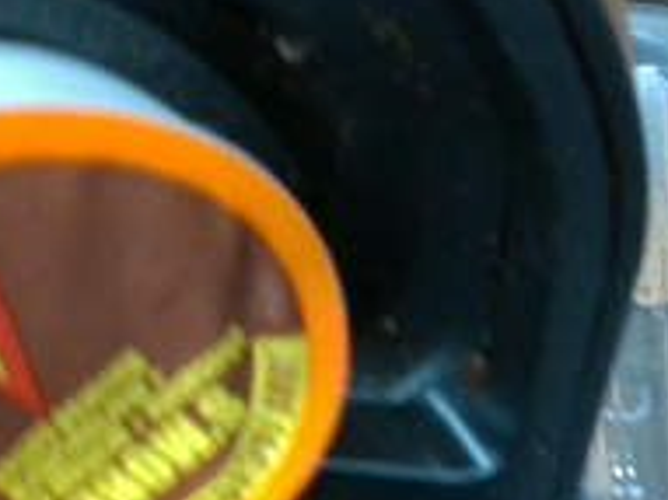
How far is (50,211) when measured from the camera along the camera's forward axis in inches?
3.22

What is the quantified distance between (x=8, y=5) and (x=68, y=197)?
2.0 cm

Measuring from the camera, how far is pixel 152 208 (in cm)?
8.3

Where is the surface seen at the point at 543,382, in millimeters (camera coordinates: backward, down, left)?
(-114, 14, -22)

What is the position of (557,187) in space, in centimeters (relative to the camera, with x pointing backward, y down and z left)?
(-9.5, -0.6, -2.0)

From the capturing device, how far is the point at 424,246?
0.371 ft

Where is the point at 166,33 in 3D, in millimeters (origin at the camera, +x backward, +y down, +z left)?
(-90, -18, 14)

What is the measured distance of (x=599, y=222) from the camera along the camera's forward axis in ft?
0.314

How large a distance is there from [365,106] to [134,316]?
0.030 m

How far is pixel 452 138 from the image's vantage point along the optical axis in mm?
102

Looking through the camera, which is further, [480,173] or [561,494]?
[561,494]

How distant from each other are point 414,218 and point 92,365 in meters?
0.038

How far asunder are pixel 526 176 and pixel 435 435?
42 millimetres

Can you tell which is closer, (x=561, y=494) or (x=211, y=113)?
(x=211, y=113)

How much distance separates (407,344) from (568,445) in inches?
0.84

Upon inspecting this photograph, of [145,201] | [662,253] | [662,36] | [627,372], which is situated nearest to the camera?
[145,201]

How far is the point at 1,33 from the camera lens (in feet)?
0.300

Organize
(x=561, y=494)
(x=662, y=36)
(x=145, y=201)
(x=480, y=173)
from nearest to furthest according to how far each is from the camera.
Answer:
(x=145, y=201)
(x=480, y=173)
(x=561, y=494)
(x=662, y=36)

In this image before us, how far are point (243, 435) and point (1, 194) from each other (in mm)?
31

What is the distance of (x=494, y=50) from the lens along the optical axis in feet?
0.286

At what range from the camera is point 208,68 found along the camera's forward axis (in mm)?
92

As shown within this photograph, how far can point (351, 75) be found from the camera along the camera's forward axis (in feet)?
0.325

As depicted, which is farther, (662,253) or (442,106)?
(662,253)
